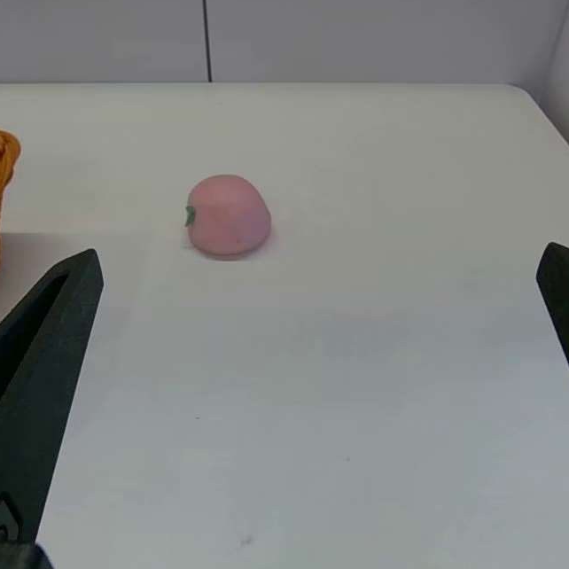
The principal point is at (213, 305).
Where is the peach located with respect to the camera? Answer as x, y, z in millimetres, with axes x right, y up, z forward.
(10, 67, 425)
